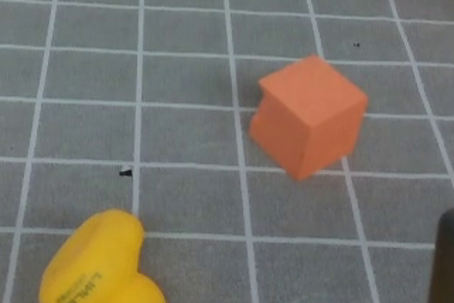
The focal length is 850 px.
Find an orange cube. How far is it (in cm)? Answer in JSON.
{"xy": [306, 122], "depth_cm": 37.4}
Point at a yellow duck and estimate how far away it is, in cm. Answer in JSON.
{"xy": [95, 288], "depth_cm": 30.3}
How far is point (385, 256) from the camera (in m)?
0.367
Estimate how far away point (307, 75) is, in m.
0.398
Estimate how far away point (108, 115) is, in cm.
42.0
